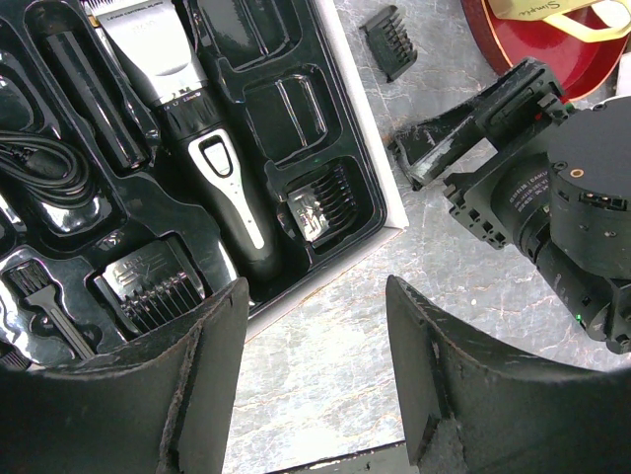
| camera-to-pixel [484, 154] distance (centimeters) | 39.8 |
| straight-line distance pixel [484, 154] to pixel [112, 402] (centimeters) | 41.3 |
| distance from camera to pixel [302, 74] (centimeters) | 23.9 |
